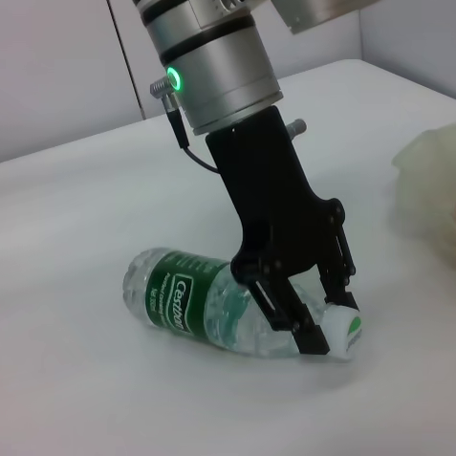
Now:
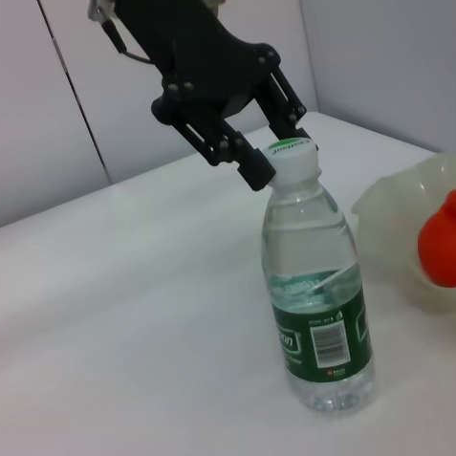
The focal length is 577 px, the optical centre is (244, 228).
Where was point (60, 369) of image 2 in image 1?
[93, 295]
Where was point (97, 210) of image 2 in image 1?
[131, 145]
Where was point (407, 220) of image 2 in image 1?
[448, 176]
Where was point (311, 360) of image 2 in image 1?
moved
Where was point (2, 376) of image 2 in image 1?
[37, 297]
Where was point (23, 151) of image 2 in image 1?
[61, 79]
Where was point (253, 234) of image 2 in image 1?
hidden
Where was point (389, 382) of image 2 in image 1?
[417, 334]
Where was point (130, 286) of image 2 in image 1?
[163, 221]
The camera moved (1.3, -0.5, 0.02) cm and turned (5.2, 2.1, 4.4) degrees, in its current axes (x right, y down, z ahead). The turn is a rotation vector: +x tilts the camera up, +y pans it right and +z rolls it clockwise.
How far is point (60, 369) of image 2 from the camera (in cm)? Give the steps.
Match in image 1: (93, 295)
Lens distortion: small
Corrected for the turn = (93, 295) rotated by (-5.2, -2.1, -4.4) degrees = (75, 362)
Parallax in x = 75 - 60 = 15 px
Pixels from centre = 75 - 244 = -169 px
Depth = (focal length × move right - pixels from centre × move ahead) / parallax = (577 × 1.3 - (-169) × 0.02) / 15 = (750.1 - (-3.38)) / 15 = 753.48 / 15 = 50.2 cm
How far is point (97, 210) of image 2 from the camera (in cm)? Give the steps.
Match in image 1: (131, 145)
Lens distortion: small
Corrected for the turn = (131, 145) rotated by (-5.2, -2.1, -4.4) degrees = (106, 207)
Parallax in x = 106 - 97 = 9 px, too small to triangulate
Depth ≈ 80.0 cm
